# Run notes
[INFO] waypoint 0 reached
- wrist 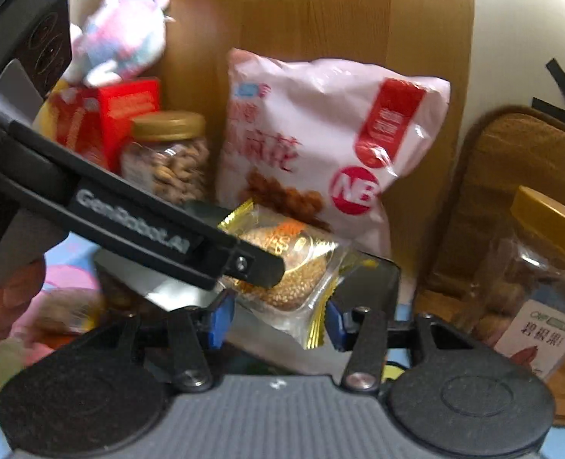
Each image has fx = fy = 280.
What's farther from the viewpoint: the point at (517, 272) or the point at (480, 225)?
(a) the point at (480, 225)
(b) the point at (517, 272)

a

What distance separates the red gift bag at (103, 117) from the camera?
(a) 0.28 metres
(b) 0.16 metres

a

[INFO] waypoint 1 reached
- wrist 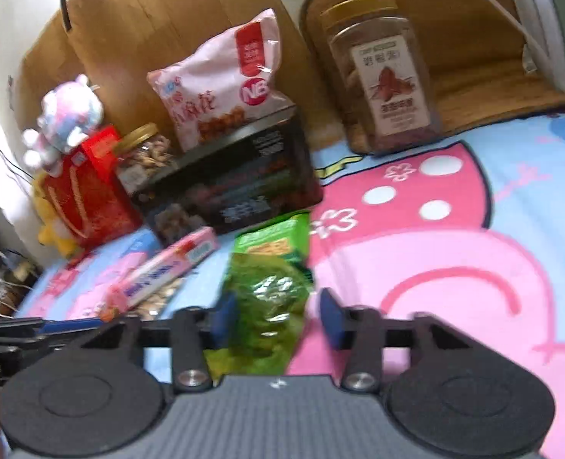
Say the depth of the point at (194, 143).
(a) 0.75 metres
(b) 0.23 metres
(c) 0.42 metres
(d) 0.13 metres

c

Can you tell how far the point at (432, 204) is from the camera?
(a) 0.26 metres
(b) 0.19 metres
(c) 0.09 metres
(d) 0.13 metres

b

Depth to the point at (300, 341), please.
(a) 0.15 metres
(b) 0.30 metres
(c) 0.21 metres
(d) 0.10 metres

a

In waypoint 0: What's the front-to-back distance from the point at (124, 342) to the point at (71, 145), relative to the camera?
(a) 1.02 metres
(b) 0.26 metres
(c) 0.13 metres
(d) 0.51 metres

b

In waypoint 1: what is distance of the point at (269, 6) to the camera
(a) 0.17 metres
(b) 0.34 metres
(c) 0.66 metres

b

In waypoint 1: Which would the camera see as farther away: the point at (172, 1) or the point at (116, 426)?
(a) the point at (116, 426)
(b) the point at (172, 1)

b

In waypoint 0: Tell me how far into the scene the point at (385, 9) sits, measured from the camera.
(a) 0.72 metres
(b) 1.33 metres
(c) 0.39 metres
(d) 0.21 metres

d

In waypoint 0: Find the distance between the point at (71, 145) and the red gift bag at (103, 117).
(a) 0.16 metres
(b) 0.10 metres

b

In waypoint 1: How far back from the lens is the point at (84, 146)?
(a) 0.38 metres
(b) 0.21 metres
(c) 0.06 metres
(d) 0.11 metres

a

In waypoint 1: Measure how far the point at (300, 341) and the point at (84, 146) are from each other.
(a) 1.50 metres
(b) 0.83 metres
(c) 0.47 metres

c

